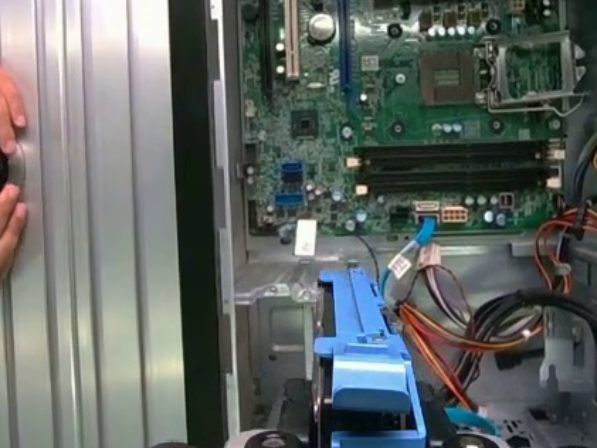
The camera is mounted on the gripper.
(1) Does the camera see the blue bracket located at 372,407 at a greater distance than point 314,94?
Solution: no
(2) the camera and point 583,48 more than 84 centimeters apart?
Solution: no
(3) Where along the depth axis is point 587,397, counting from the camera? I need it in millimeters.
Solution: 396
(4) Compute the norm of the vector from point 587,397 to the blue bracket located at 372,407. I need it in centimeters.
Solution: 34.2
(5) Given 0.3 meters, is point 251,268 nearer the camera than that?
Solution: no
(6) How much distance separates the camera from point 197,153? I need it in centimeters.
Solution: 28.4
